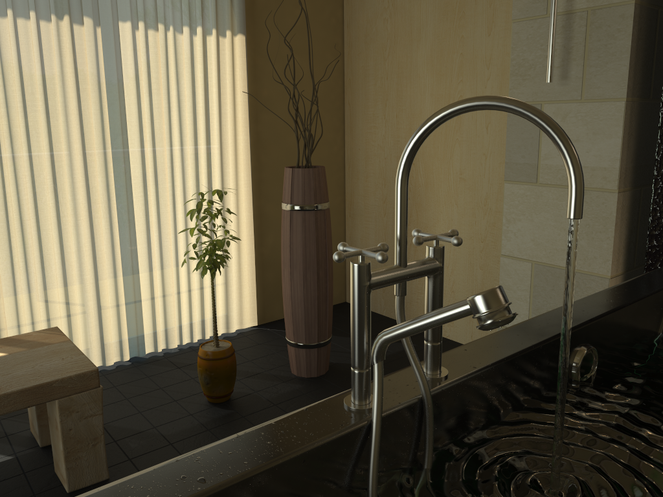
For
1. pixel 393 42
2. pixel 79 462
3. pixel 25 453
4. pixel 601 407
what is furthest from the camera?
pixel 393 42

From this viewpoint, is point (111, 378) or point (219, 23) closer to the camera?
point (111, 378)

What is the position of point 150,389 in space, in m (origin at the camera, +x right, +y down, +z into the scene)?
(-0.82, 0.67, 2.59)

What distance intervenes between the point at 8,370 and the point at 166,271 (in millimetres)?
1114

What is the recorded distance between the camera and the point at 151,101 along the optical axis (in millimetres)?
2744

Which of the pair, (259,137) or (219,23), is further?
(259,137)

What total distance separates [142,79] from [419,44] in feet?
4.63

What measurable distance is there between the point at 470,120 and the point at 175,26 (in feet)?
4.93

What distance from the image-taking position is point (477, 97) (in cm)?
79

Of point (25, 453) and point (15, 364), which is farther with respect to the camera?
point (25, 453)

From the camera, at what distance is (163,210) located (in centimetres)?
286

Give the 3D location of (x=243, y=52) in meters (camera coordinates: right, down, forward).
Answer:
(-0.46, -0.98, 3.02)

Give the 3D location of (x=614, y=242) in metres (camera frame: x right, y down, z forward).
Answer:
(1.00, 0.01, 2.03)

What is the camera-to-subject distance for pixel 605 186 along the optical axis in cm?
202

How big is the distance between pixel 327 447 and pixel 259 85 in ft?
8.67

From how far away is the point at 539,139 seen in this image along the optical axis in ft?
7.19

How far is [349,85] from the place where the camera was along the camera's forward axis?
3.47 meters

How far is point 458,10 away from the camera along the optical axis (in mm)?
2784

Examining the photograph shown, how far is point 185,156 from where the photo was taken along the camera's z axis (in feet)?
9.48

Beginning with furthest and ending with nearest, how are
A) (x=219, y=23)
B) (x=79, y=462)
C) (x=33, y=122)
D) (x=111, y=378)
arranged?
(x=219, y=23), (x=111, y=378), (x=33, y=122), (x=79, y=462)

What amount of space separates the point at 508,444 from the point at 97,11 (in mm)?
2457

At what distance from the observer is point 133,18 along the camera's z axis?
8.63 feet

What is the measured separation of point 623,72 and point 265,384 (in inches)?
74.9
